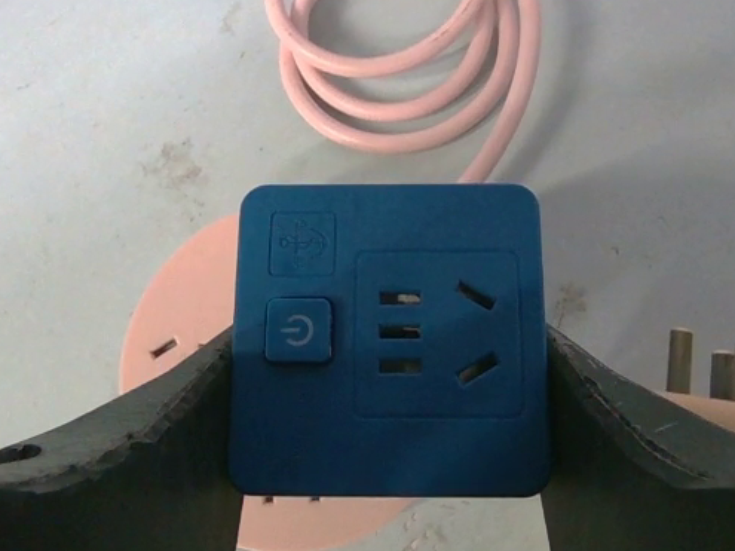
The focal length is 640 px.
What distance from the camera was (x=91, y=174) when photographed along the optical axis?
242 mm

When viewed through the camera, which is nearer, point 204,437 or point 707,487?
point 707,487

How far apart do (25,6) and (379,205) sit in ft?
0.736

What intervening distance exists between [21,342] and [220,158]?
9.5 cm

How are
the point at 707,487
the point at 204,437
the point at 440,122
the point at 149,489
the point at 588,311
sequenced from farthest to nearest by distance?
the point at 440,122 > the point at 588,311 > the point at 204,437 > the point at 149,489 > the point at 707,487

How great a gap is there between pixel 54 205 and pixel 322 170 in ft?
0.334

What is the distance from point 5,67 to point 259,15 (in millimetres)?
105

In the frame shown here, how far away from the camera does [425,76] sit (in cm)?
23.5

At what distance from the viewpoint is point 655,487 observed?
0.071 m

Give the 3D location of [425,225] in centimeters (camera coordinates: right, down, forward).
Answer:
(1.1, -1.0, 12.4)

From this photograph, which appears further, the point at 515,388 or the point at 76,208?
the point at 76,208

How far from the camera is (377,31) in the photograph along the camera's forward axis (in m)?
0.243

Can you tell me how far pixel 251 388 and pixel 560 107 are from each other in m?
0.162

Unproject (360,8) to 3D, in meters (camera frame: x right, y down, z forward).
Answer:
(-0.003, -0.104, 0.246)

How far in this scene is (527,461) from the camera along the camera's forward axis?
0.111 meters

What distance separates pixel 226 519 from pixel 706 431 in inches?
3.31

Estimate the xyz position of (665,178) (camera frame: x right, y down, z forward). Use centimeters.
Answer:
(10.2, -3.3, 21.4)

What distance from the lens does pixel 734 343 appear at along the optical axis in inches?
7.77

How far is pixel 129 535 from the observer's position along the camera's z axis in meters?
0.080

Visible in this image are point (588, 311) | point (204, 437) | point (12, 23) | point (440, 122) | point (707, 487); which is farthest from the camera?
point (12, 23)

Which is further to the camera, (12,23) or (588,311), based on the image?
(12,23)

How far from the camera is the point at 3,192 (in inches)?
9.65

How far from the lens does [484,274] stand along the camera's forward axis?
120 millimetres
